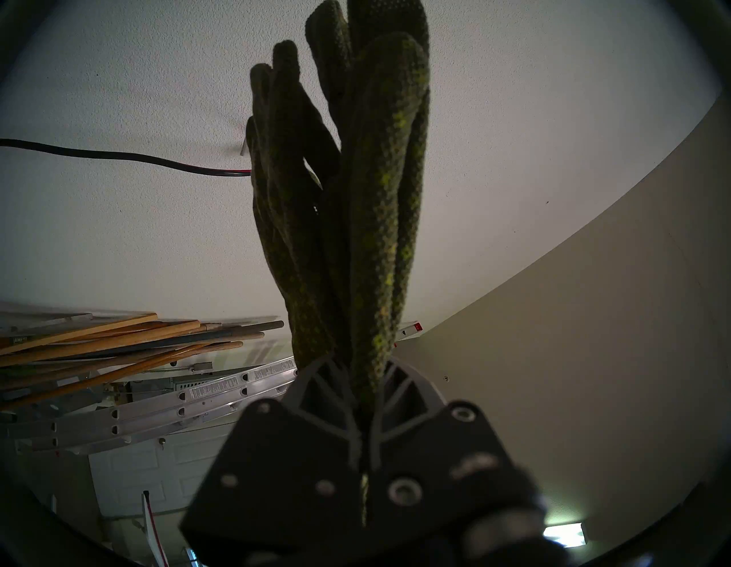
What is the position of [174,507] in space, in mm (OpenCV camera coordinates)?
(-1757, 2156, 2057)

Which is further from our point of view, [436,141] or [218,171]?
[436,141]

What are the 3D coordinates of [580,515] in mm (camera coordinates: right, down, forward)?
(1580, 1716, 1455)

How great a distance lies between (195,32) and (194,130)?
181 mm

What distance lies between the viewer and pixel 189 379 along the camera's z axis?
1.62m

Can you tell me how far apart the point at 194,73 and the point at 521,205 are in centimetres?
120.1

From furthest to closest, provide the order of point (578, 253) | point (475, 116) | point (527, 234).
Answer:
point (578, 253) → point (527, 234) → point (475, 116)

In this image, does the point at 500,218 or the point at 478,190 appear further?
the point at 500,218

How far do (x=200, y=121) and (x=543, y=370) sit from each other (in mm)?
2253

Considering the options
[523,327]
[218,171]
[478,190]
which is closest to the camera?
[218,171]

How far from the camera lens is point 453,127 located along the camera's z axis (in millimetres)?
674

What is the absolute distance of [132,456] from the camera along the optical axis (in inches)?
84.85

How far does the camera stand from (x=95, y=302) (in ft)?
2.48

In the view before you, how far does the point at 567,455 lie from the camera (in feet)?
5.30

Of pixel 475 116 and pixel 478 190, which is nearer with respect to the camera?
pixel 475 116

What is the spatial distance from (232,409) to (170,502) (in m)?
2.05

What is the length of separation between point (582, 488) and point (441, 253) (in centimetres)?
198.0

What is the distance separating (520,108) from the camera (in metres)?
0.67

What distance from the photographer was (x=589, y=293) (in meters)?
1.57

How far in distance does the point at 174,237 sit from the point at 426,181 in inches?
28.34

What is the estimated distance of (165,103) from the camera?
0.41m

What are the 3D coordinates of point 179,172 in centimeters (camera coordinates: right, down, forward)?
(-37.9, -21.9, 53.4)

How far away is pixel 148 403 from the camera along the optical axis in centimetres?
105.2
